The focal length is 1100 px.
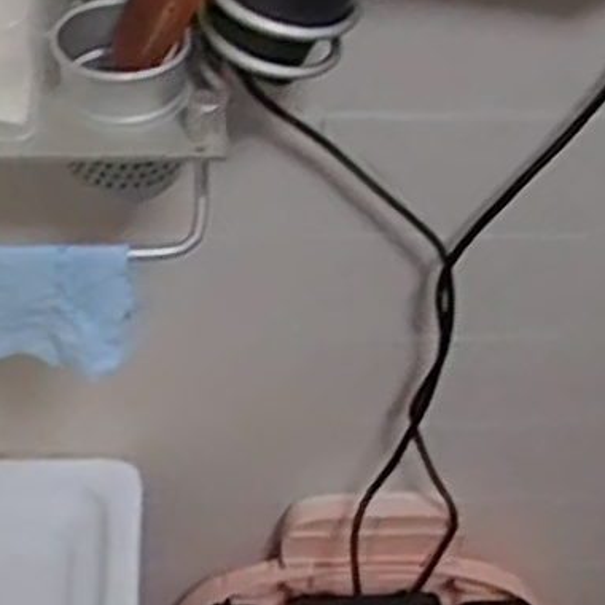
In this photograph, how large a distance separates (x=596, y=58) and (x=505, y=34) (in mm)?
55

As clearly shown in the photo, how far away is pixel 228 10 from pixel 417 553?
58.6 cm

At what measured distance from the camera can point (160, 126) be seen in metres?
0.58

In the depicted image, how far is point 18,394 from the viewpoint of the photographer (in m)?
0.91

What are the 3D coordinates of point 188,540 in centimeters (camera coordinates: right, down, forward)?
(-10.1, 20.6, 98.3)

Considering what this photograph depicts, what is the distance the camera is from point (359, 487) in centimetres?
93.1

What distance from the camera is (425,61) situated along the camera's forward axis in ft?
2.16

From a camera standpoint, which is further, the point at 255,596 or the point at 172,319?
the point at 255,596

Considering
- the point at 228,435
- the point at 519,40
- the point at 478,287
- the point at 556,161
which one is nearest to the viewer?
the point at 519,40

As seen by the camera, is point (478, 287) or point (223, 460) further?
point (223, 460)

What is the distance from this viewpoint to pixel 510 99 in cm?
67.4

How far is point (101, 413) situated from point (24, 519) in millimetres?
116

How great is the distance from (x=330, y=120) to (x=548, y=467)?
426 millimetres

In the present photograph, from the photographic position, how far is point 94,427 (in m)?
0.94

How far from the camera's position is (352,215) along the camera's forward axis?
0.75 metres

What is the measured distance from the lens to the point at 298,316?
840mm

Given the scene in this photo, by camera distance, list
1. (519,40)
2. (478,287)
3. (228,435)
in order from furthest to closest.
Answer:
(228,435) → (478,287) → (519,40)

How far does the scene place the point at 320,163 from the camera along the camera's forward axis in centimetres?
70.2

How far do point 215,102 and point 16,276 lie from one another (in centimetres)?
14.3

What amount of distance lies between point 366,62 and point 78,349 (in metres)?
0.24

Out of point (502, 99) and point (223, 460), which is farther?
point (223, 460)

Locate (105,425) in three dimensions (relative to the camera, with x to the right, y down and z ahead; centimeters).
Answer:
(-16.7, 10.4, 93.5)

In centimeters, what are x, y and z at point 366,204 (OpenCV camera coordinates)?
(4.2, -6.5, 72.8)
